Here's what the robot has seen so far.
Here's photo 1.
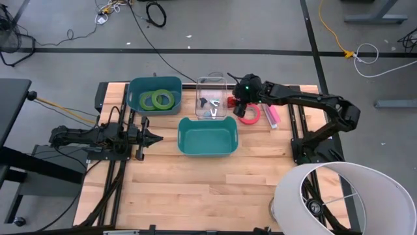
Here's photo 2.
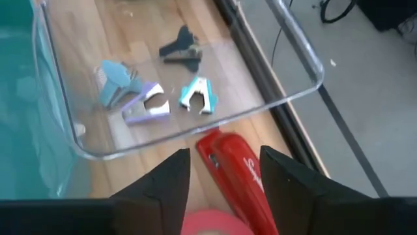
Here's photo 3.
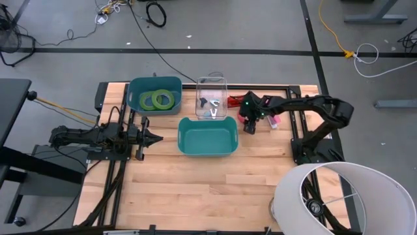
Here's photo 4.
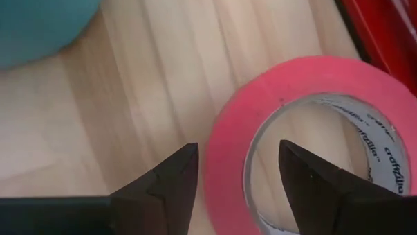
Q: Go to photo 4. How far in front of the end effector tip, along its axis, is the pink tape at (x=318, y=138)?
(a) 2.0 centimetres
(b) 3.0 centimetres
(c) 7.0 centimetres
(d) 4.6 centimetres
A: a
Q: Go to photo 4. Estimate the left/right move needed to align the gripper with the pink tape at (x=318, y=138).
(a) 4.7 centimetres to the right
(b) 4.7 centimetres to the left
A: a
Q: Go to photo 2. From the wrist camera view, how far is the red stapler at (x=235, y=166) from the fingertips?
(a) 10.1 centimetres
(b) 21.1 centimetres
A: a
